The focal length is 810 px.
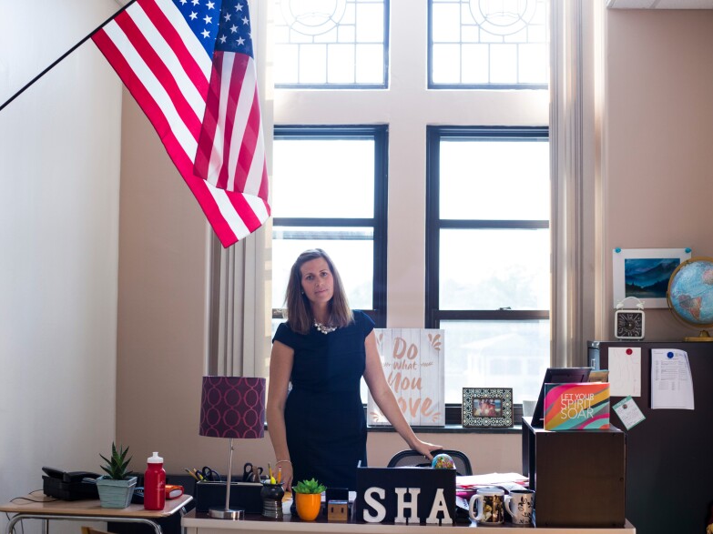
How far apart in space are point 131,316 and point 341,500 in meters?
2.50

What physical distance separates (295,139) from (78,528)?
259cm

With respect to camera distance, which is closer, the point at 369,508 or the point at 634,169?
the point at 369,508

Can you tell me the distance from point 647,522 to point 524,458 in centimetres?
134

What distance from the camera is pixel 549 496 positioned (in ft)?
8.83

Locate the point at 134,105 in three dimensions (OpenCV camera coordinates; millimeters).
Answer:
(-1344, -980, 4900)

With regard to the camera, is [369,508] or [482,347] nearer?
[369,508]

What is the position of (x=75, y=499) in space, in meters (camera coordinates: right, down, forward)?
(-1.16, 0.96, 3.33)

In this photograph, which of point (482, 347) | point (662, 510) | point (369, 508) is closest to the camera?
point (369, 508)

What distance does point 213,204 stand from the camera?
327 cm

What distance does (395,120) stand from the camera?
16.4 feet

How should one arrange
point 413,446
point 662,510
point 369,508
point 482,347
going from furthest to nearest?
point 482,347
point 662,510
point 413,446
point 369,508

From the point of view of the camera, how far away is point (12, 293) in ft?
11.5

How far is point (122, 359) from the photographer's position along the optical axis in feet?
15.8

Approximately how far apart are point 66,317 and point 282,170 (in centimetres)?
166

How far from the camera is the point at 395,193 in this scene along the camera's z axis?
4.94 metres

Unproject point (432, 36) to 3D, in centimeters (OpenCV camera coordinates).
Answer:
(49, -146, 515)

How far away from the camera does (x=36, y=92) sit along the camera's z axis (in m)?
3.75

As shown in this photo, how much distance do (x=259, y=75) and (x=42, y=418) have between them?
2.33 meters

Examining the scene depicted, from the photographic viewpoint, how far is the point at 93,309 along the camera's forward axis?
14.6 ft

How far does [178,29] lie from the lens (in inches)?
118

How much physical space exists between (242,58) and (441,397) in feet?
8.36
